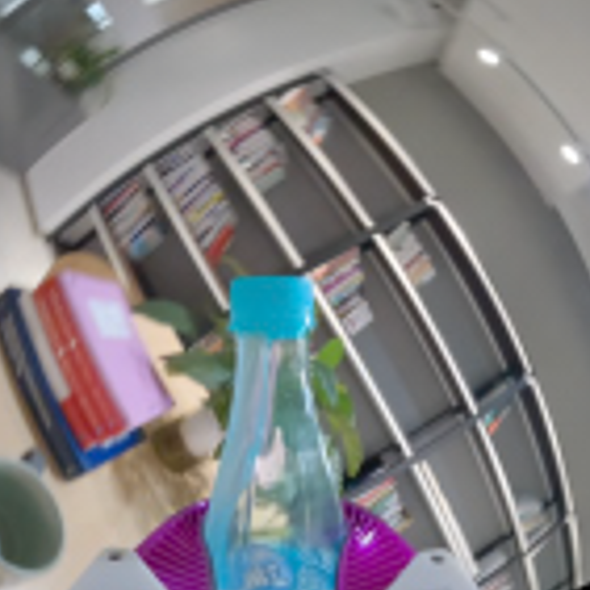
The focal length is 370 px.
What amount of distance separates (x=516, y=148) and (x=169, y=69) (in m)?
2.444

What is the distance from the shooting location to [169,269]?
7.082 feet

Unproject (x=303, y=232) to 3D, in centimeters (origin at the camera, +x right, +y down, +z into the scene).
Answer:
(5.1, -37.2, 213.1)

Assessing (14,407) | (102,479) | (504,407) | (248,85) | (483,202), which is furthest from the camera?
(483,202)

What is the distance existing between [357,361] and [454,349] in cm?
68.5

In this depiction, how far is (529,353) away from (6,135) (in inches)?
139.20

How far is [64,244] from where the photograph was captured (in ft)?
7.185

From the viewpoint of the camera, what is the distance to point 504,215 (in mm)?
2109

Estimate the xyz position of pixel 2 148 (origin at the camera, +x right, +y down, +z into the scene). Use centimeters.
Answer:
(-179.0, -104.1, 158.1)

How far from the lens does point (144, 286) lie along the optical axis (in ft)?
6.905

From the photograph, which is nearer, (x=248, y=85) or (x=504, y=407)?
(x=504, y=407)

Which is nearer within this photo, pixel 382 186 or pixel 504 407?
pixel 504 407

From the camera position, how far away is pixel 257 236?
2.148 m

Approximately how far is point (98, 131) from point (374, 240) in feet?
5.955

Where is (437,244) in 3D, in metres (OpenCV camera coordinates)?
(0.859, -0.327, 2.098)

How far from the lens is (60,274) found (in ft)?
1.226

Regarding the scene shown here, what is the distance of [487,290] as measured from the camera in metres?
1.775

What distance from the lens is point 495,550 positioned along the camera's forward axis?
5.609 ft

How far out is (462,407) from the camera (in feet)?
6.077

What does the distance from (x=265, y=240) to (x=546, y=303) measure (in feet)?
6.126

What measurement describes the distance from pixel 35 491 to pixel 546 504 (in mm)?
2837

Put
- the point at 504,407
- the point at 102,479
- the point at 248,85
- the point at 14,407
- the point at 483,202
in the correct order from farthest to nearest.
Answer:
the point at 483,202
the point at 248,85
the point at 504,407
the point at 102,479
the point at 14,407

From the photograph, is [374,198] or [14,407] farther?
[374,198]
